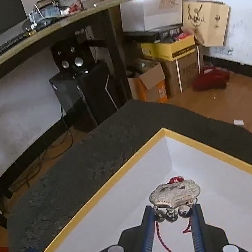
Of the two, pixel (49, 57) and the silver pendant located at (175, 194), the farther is pixel (49, 57).
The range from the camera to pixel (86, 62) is 105.5 cm.
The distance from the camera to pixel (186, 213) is 11.1 cm.
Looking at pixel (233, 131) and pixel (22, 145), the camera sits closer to pixel (233, 131).
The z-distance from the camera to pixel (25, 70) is 114.6 cm.
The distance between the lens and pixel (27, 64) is 113.8 cm.
